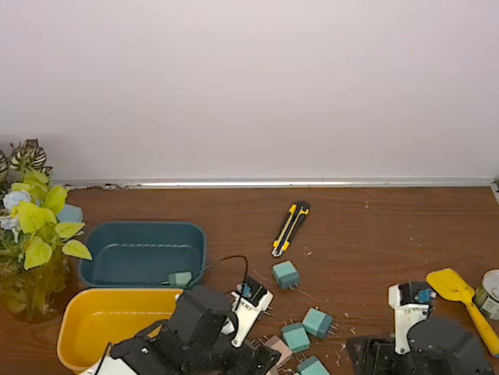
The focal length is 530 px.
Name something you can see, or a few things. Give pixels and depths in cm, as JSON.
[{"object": "yellow black utility knife", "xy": [297, 213], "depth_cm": 115.6}, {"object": "teal plug", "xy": [287, 274], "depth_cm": 104.1}, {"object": "potted green plant", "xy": [9, 220], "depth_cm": 82.6}, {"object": "teal storage bin", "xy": [121, 253], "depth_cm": 110.5}]
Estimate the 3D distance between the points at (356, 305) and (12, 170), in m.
0.686
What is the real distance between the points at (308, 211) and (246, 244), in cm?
16.8
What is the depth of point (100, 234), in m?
1.077
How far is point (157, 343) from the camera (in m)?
0.657
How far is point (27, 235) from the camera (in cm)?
81.3
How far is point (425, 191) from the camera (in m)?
1.226
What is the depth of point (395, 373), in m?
0.663
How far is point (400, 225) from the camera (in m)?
1.161
